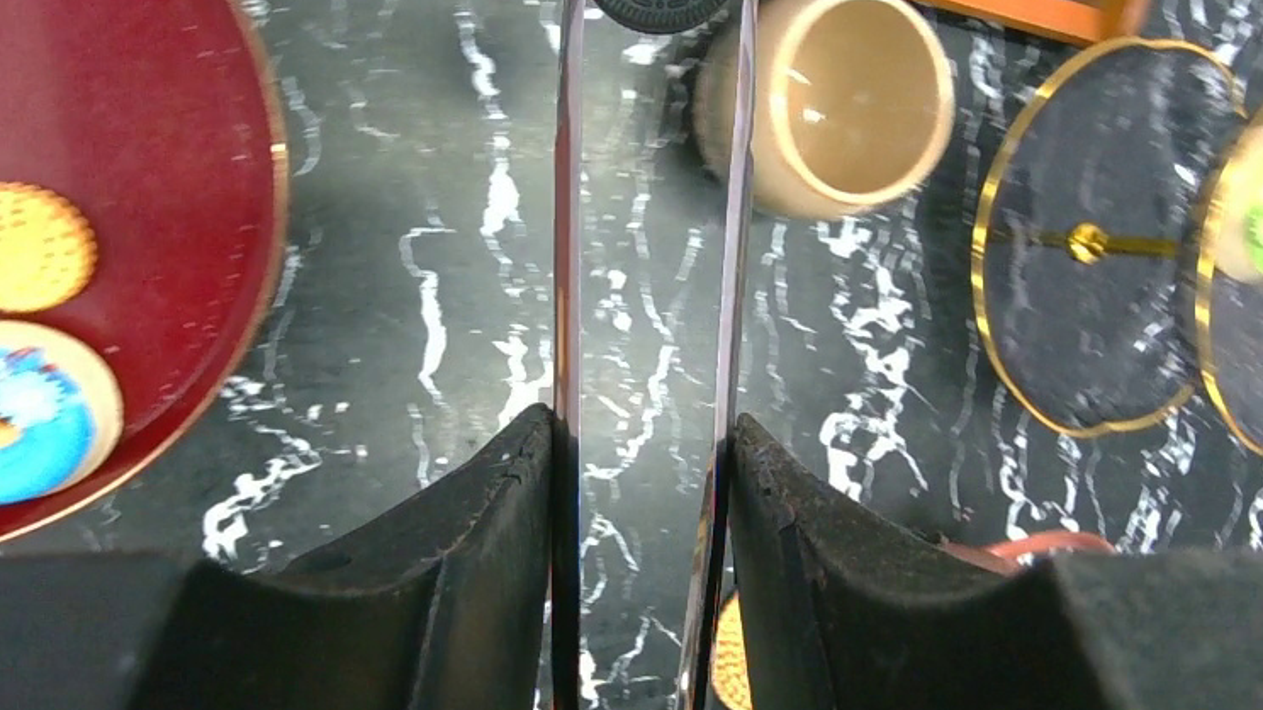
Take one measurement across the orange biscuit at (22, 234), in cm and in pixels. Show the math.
True size ≈ 4.9 cm
Edges: (22, 182), (22, 313)
Size in the image = 313 - 182 = 131 px
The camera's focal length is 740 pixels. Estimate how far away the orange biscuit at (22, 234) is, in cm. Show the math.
Depth = focal length × true size / size in the image = 740 × 4.9 / 131 = 27.7 cm
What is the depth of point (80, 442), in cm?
27.5
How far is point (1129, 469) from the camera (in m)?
0.527
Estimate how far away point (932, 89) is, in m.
0.311
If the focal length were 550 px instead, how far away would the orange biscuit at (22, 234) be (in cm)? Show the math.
Depth = focal length × true size / size in the image = 550 × 4.9 / 131 = 20.6 cm
